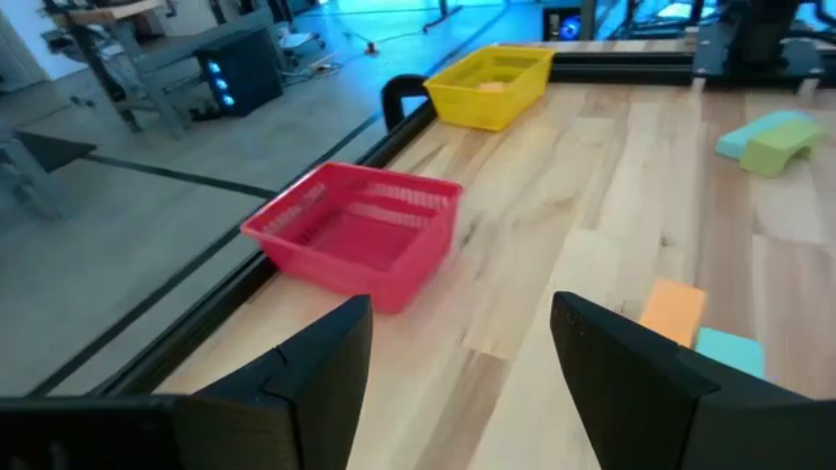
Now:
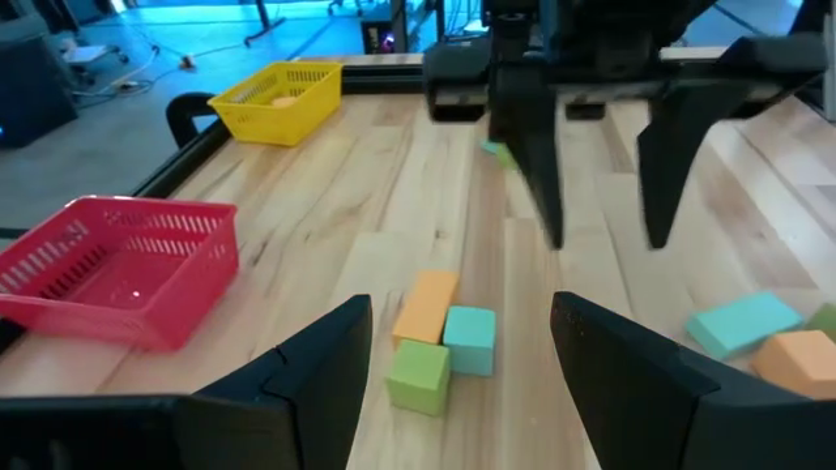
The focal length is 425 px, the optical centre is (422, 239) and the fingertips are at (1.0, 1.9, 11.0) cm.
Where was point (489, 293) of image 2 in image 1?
[732, 318]
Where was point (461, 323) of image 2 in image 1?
[718, 348]
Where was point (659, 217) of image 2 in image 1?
out of view
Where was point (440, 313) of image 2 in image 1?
[689, 333]
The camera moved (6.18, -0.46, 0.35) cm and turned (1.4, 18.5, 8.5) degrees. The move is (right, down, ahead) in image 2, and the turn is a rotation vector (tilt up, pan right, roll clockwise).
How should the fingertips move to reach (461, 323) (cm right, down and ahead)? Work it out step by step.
Same point in image 1: (718, 348)
Lens distortion: small
Corrected for the turn = (718, 348) rotated by (-1.4, -18.5, -8.5) degrees = (559, 313)
Parallax in x = 559 - 461 = 98 px
Pixels from centre = 559 - 422 = 137 px
Depth = (focal length * move right - pixels from centre * move ahead) / parallax = (425 * 6.18 - 137 * 0.35) / 98 = (2626.5 - 47.95) / 98 = 2578.55 / 98 = 26.3 cm
Right of the camera = (x - centre x) * depth / focal length = (461 - 422) * 26.3 / 425 = 2.4 cm
Down from the camera = (y - centre y) * depth / focal length = (323 - 239) * 26.3 / 425 = 5.2 cm
Offset = (right, down, depth) - fingertips = (2.4, 5.2, 26.3) - (1.0, 1.9, 11.0) = (1.4, 3.3, 15.3) cm
Between the fingers? no
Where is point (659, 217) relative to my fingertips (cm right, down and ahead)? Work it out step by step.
Same point in image 1: out of view, so can't triangulate
Depth by eye ~ 20.1 cm
Right of the camera = (x - centre x) * depth / focal length = (659 - 422) * 20.1 / 425 = 11.2 cm
Down from the camera = (y - centre y) * depth / focal length = (217 - 239) * 20.1 / 425 = -1.0 cm
Offset = (right, down, depth) - fingertips = (11.2, -1.0, 20.1) - (1.0, 1.9, 11.0) = (10.2, -2.9, 9.1) cm
Between the fingers? no
